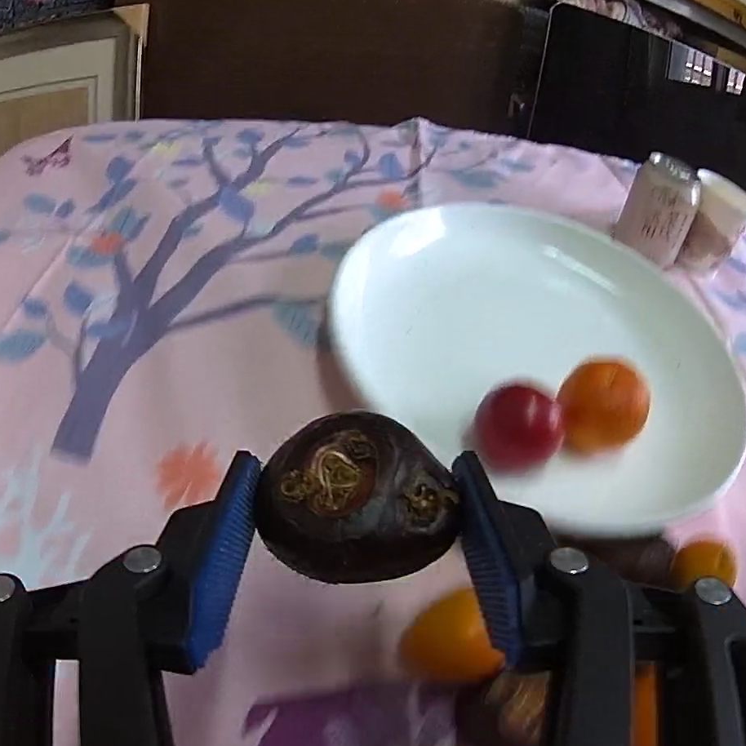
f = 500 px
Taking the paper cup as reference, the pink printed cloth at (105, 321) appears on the left side in the photo.
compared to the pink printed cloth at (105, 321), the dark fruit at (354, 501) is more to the right in this shot.
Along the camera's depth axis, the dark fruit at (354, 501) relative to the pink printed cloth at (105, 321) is closer.
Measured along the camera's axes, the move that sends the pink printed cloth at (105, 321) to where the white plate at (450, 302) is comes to 20.9 centimeters right, 1.2 centimeters up and 3.7 centimeters forward.
